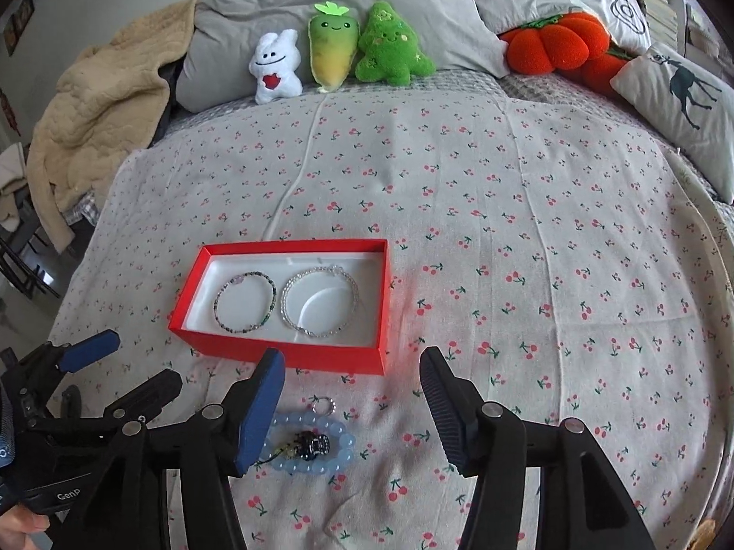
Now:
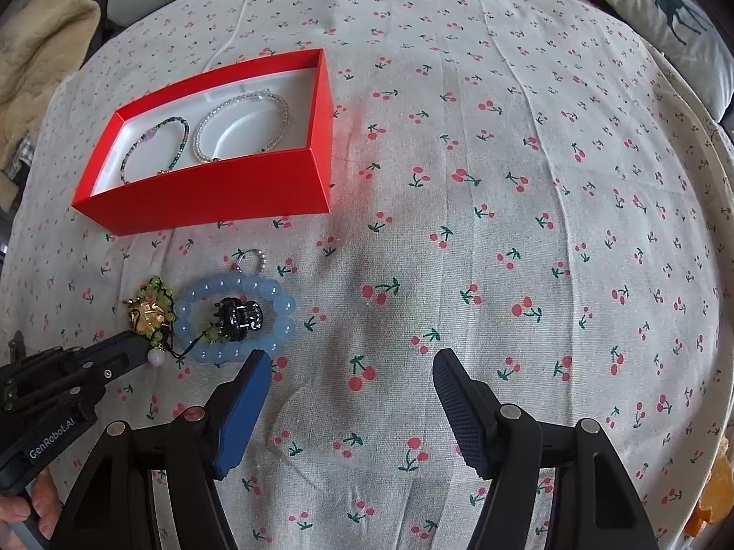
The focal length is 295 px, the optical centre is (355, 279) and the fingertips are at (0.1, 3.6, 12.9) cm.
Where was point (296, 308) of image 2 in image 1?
[355, 443]
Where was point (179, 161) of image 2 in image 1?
[269, 320]
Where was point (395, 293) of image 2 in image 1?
[426, 440]
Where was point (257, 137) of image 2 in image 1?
[334, 314]
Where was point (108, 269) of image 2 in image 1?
[194, 380]
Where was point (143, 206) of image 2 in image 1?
[234, 347]
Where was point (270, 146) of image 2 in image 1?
[344, 326]
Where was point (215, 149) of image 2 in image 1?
[299, 318]
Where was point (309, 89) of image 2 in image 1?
[376, 277]
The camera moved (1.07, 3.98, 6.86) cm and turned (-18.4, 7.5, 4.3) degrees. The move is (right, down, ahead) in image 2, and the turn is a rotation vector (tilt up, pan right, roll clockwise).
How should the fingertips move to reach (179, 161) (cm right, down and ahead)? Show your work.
In image 1: (269, 320)
Lens distortion: too large to triangulate
Depth by eye: about 15.0 cm
Right of the camera: about -11.1 cm
Down from the camera: about -7.4 cm
Offset = (right, down, depth) - fingertips = (-11.1, -7.4, 15.0) - (0.1, 3.6, 12.9) = (-11.2, -11.0, 2.1) cm
Would closing now pinch that exact spot? no
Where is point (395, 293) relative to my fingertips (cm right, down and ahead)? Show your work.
In image 1: (426, 440)
Lens distortion: too large to triangulate
Depth by eye: about 14.5 cm
Right of the camera = (x - centre x) * depth / focal length = (395 - 355) * 14.5 / 295 = 2.0 cm
Down from the camera = (y - centre y) * depth / focal length = (293 - 279) * 14.5 / 295 = 0.7 cm
Offset = (right, down, depth) - fingertips = (2.0, 0.7, 14.5) - (0.1, 3.6, 12.9) = (1.9, -2.9, 1.6) cm
Would closing now pinch that exact spot? no
